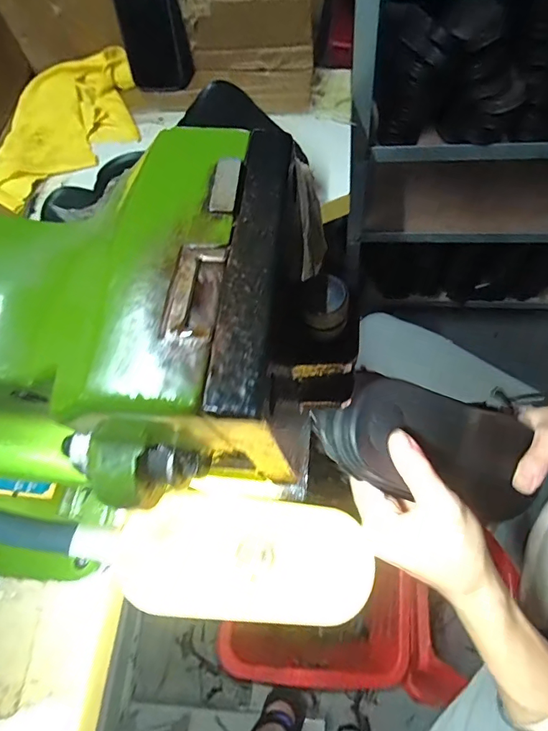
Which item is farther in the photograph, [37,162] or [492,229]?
[492,229]

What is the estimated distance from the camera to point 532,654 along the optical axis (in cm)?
27.9

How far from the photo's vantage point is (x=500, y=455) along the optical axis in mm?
386

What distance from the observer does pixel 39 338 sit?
0.386 feet

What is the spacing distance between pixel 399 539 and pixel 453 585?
4.5 cm

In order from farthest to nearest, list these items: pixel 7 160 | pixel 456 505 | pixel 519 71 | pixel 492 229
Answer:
pixel 492 229, pixel 7 160, pixel 519 71, pixel 456 505

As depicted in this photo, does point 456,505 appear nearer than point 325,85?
Yes

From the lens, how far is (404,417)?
0.302 meters

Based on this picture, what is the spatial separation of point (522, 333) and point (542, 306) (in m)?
0.190

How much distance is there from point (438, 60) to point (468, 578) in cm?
65.0

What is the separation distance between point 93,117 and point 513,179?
77.6 cm

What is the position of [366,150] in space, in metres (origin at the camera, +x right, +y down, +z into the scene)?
(0.164, -0.379, 0.723)

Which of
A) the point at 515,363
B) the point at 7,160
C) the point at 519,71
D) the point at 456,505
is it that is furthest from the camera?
the point at 515,363

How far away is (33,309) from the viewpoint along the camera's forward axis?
0.394 ft

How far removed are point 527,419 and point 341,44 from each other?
68.64 inches

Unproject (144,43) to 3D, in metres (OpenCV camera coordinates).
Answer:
(-0.197, -0.496, 0.646)

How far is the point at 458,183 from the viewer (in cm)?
83.8

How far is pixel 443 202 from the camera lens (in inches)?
35.17

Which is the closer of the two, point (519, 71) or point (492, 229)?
point (519, 71)

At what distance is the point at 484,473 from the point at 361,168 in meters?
0.595

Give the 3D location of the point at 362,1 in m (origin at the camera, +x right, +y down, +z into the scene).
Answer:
(0.117, -0.480, 0.530)

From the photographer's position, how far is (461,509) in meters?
0.275

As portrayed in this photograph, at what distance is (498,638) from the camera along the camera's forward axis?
10.99 inches
